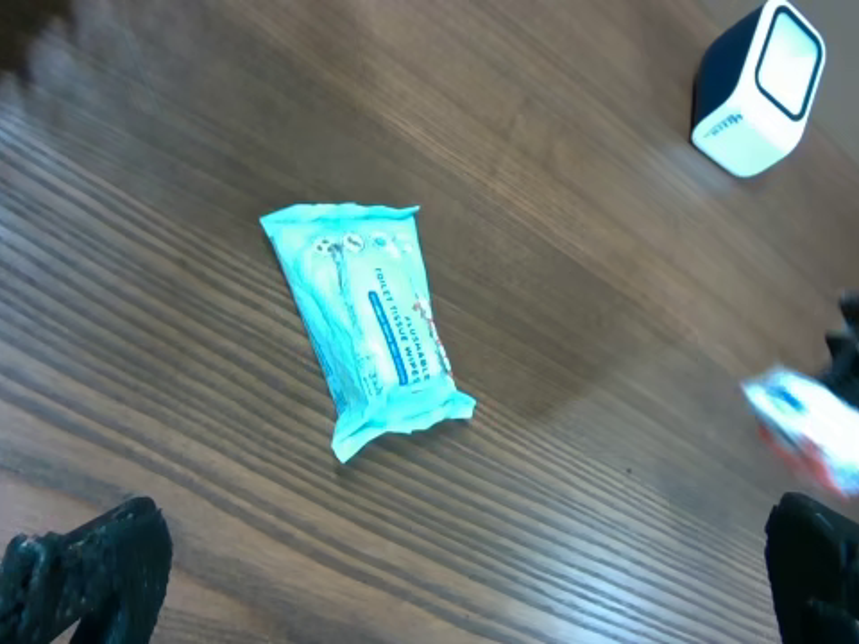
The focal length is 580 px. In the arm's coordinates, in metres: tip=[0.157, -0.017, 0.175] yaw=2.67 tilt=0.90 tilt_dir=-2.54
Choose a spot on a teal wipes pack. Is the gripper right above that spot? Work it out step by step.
Teal wipes pack: at (348, 247)
Going straight down, the gripper lands at: (237, 512)
Offset right in the picture: about 0.032 m
Offset up in the picture: about 0.124 m
Picture right, in the arm's axes = (cos(yaw), sin(yaw)) = (cos(2.67), sin(2.67)) = (-0.891, 0.454)
Picture up, in the arm's axes = (-sin(yaw), cos(yaw)) = (-0.454, -0.891)
Move = offset right * picture right + offset up * picture up = 0.032 * (-0.891, 0.454) + 0.124 * (-0.454, -0.891) = (-0.085, -0.096) m
New position = tip + move = (0.157, -0.017) + (-0.085, -0.096) = (0.072, -0.113) m
Length of the move = sqrt((-0.085)^2 + (-0.096)^2) = 0.128 m
Lined up (within 0.02 m)? 0.128 >= 0.02, so no
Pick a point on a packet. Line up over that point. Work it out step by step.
Packet: at (820, 432)
Going straight down, the gripper lands at: (237, 512)
Offset right in the picture: about 0.222 m
Offset up in the picture: about 0.037 m
Picture right, in the arm's axes = (cos(yaw), sin(yaw)) = (cos(2.67), sin(2.67)) = (-0.891, 0.454)
Picture up, in the arm's axes = (-sin(yaw), cos(yaw)) = (-0.454, -0.891)
Move = offset right * picture right + offset up * picture up = 0.222 * (-0.891, 0.454) + 0.037 * (-0.454, -0.891) = (-0.215, 0.068) m
New position = tip + move = (0.157, -0.017) + (-0.215, 0.068) = (-0.058, 0.051) m
Length of the move = sqrt((-0.215)^2 + 0.068^2) = 0.225 m
Lined up to begin with (within 0.02 m)? 0.225 >= 0.02, so no
